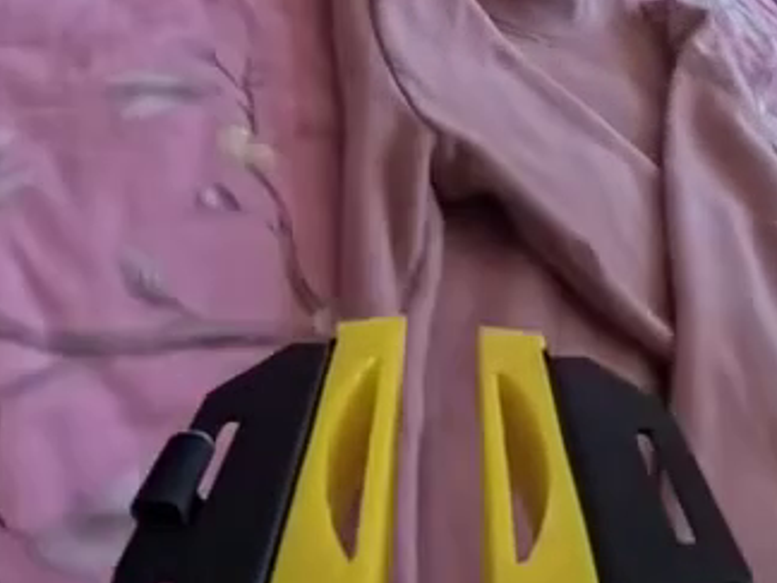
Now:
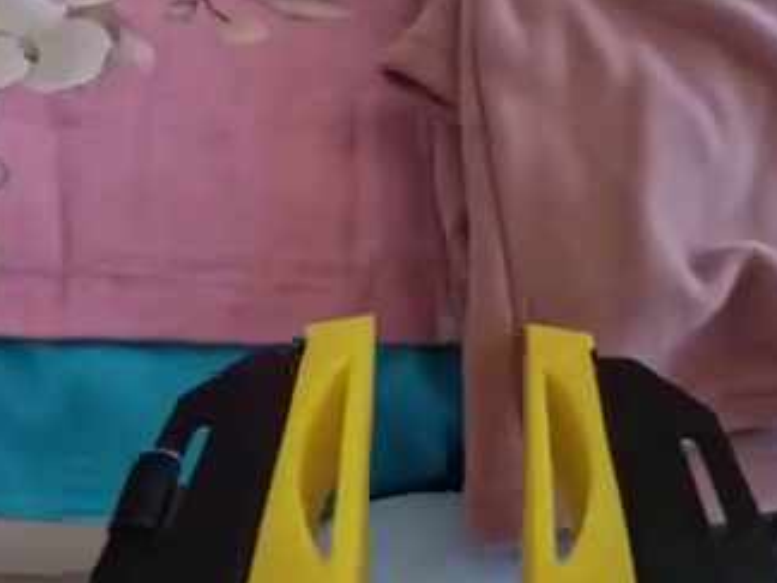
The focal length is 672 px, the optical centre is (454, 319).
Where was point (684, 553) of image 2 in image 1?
on the gripper
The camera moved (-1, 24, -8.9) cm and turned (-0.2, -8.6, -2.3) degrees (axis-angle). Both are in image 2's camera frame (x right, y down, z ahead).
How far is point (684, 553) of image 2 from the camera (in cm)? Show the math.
Match in image 1: it moves with the camera, so can't triangulate
Depth ~ 7.8 cm
